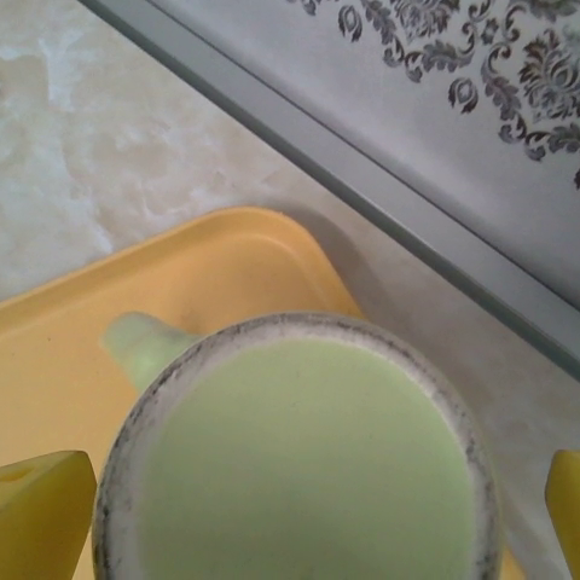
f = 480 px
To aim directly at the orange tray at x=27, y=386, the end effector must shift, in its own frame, down.
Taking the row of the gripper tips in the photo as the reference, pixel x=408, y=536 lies below it.
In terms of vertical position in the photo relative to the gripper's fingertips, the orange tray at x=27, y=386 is further up.
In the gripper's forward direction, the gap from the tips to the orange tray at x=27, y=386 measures 0.072 metres.
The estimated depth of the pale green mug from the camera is 0.070 metres.
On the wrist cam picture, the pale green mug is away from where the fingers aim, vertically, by 0.022 metres up.
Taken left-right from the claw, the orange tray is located 0.107 metres to the left.
